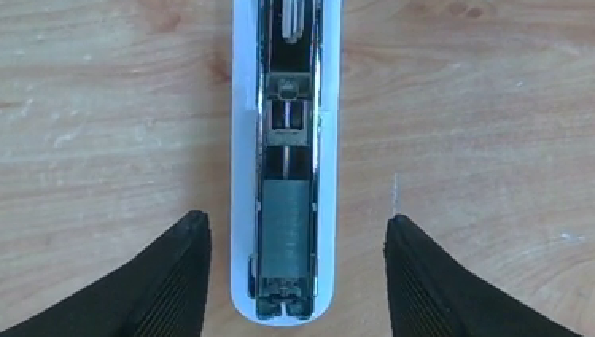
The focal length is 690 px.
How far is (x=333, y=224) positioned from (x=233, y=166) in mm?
33

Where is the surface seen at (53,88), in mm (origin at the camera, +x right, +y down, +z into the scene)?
(-70, -23, 196)

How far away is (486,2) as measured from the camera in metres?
0.199

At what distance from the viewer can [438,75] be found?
20.1 centimetres

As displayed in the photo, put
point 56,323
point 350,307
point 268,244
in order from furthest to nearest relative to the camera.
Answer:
1. point 350,307
2. point 268,244
3. point 56,323

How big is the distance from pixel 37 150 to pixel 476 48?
0.131m

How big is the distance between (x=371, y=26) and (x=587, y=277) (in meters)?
0.102

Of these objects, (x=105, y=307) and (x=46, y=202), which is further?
(x=46, y=202)

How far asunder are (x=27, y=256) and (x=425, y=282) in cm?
14.0

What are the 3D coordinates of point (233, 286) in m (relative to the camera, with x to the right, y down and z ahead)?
(-0.018, 0.034, 0.198)

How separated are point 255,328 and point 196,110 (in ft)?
0.221

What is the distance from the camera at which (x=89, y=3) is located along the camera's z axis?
193 millimetres

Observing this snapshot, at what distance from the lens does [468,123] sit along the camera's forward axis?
0.204 meters

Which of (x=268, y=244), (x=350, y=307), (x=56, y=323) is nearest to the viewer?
(x=56, y=323)

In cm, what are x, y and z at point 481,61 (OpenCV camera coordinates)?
(5.4, -3.2, 20.1)

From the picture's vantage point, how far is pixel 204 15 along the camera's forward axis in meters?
0.195

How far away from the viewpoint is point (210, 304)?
0.678 feet

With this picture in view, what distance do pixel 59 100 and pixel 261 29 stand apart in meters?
0.069

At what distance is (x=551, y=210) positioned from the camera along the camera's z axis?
0.208 m

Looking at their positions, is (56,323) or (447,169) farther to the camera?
(447,169)

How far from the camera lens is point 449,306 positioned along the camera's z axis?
0.093 meters

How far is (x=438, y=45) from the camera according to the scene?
0.200 metres

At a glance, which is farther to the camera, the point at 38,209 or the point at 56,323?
the point at 38,209
